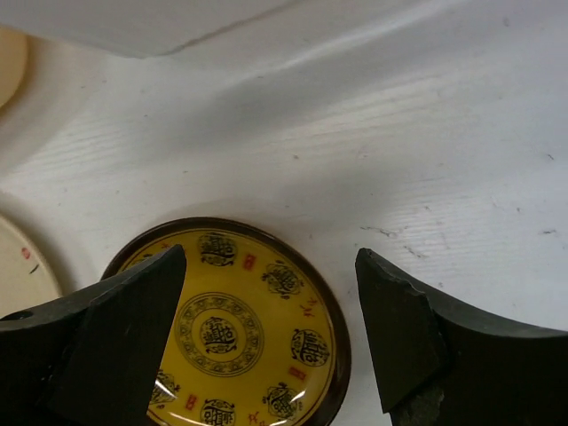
- The round woven yellow plate @ (257, 355), left or right of the fingertips, and how much in mm? No need to be exact. Say it as you would aloud.
- Nine millimetres left
